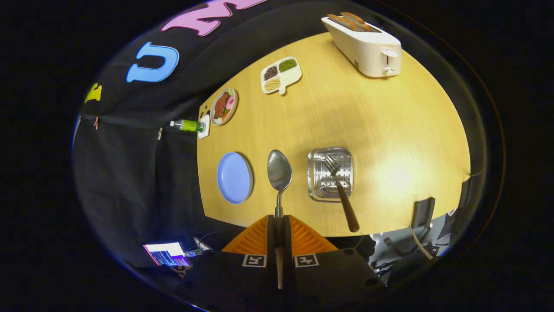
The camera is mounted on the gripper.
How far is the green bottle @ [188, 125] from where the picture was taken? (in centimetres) Roughly 61.9 cm from the viewpoint.
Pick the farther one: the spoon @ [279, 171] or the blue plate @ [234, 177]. That's the blue plate.
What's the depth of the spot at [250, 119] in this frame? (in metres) Its depth is about 0.487 m.
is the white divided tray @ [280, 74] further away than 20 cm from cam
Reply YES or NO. YES
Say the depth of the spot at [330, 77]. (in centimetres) The spot at [330, 77] sits about 31.1 cm away.
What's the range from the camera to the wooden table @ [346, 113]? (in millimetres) Looks like 290 mm.
